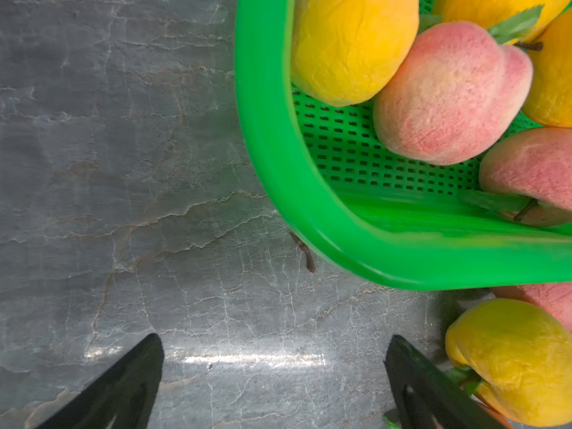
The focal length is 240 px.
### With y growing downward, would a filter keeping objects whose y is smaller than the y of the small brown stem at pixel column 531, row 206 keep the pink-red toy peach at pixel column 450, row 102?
yes

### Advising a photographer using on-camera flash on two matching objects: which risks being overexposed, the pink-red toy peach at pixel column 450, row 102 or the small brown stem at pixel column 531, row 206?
the pink-red toy peach

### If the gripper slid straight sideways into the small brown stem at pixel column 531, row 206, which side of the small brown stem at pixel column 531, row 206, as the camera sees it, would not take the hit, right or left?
right

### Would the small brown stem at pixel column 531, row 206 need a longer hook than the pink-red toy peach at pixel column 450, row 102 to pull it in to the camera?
yes

